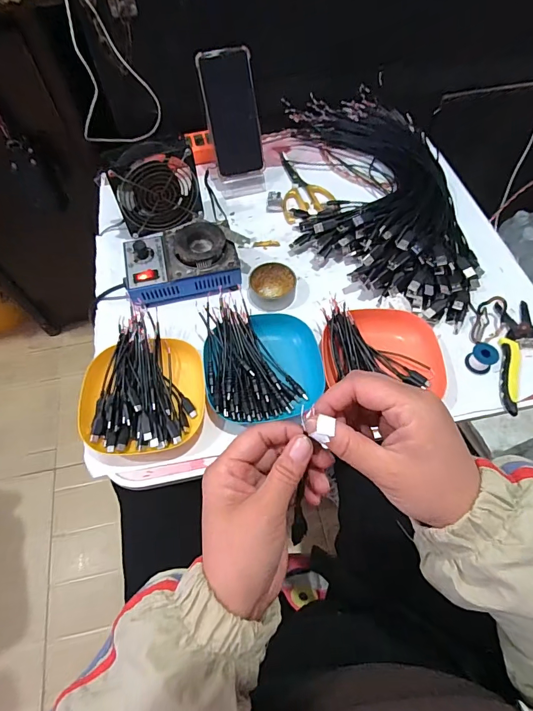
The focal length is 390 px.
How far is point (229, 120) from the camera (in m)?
0.605
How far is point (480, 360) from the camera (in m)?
0.472
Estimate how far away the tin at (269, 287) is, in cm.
54.5
